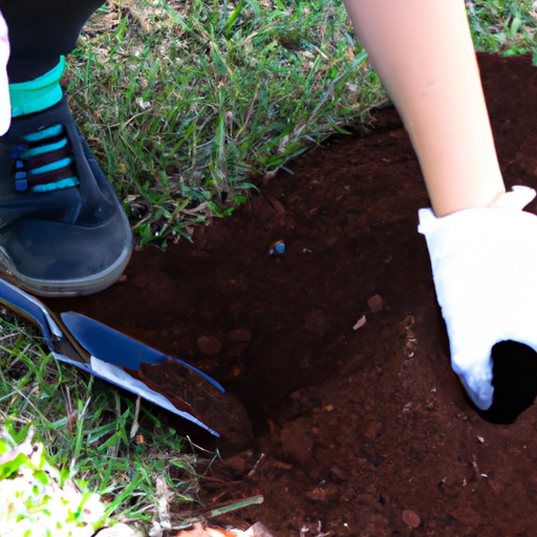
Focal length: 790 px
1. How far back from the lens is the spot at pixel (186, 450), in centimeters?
about 58.9 cm
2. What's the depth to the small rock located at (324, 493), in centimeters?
about 55.6 cm
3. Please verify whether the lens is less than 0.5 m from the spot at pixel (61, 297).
no
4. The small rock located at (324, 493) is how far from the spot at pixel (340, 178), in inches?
about 10.2 in
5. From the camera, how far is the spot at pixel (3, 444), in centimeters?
about 51.7 cm
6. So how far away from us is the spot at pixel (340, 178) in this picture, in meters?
about 0.667 m
